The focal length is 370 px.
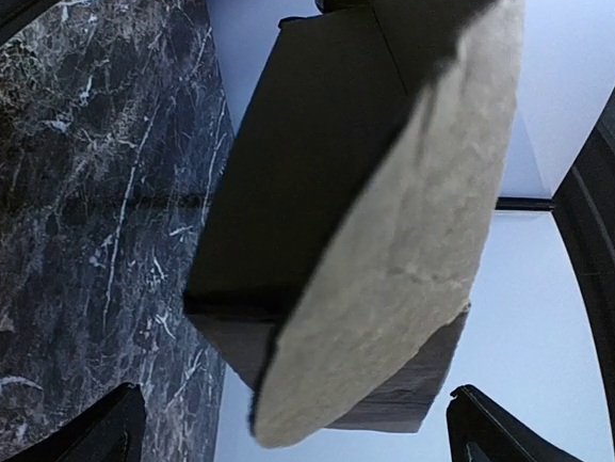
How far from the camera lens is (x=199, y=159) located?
1.872 ft

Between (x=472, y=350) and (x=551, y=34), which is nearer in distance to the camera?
(x=551, y=34)

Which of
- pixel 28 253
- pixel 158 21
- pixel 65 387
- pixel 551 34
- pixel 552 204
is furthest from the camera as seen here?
pixel 552 204

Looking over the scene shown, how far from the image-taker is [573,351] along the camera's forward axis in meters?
0.72

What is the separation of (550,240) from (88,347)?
1118 mm

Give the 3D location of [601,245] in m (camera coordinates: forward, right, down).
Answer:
(2.255, 2.340, 0.128)

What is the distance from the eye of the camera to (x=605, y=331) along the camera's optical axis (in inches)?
89.22

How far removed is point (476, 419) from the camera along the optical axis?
0.08 meters

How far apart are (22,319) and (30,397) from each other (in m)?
0.06

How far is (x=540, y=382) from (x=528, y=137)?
1.966ft

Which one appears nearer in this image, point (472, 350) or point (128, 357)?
point (128, 357)

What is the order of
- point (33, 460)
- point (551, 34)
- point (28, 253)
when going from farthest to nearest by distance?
1. point (551, 34)
2. point (28, 253)
3. point (33, 460)

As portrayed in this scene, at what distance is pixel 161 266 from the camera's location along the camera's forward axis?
0.44 metres

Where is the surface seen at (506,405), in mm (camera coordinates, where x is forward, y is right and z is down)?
(670, 447, 390)

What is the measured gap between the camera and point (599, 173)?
2.23 m

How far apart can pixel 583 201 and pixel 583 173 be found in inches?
9.06

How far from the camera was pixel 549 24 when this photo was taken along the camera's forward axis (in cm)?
54.1

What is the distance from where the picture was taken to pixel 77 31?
0.23 meters

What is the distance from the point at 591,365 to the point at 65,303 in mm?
1061

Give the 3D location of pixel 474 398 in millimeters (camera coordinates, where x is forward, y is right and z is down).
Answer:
(83, 44, 44)

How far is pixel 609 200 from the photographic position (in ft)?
7.04

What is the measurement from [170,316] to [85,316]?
19.0 centimetres

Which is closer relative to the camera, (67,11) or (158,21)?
(67,11)
